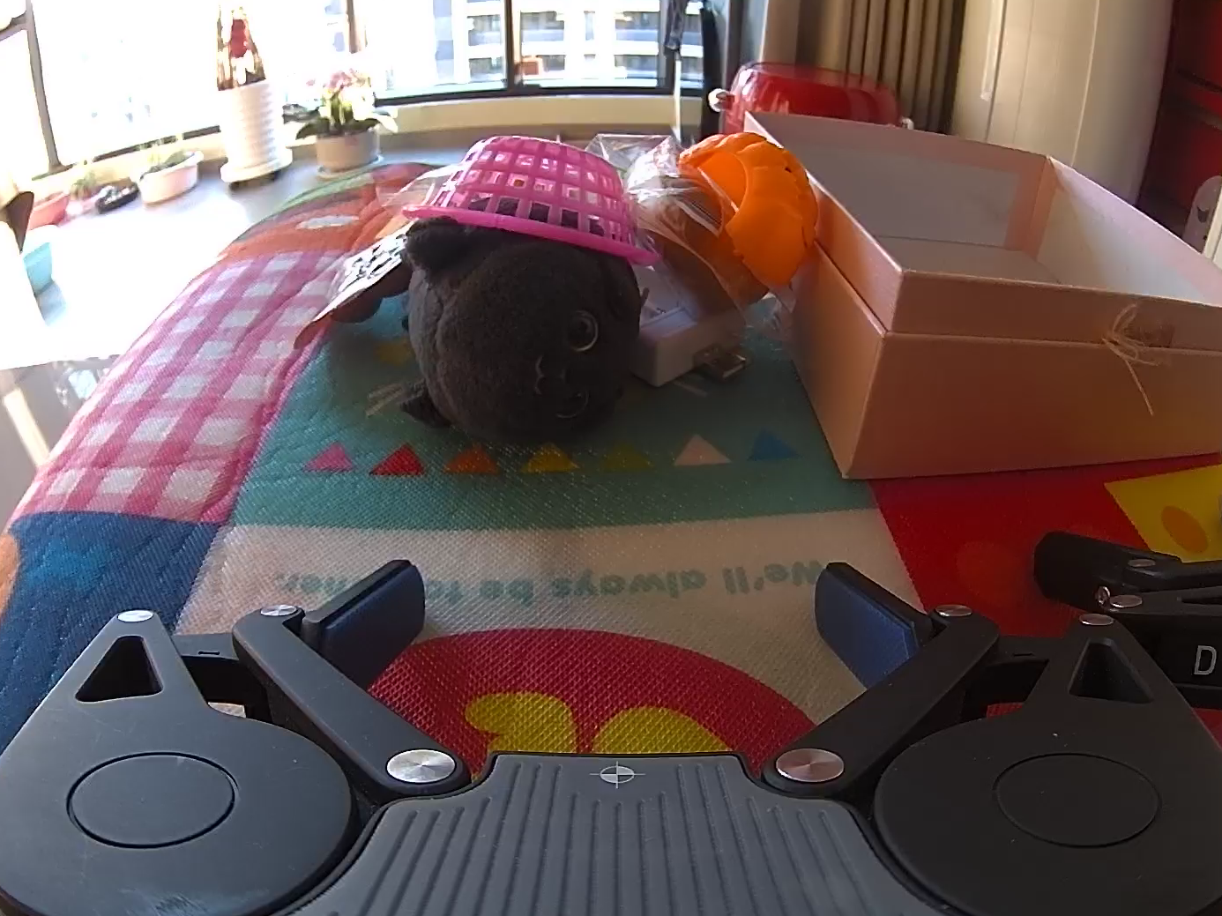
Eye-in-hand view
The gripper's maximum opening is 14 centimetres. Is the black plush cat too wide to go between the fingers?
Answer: nope
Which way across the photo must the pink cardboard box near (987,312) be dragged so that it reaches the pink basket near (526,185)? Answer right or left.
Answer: left
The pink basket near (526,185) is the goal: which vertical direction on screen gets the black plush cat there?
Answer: up
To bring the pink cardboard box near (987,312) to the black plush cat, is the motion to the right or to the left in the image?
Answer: left
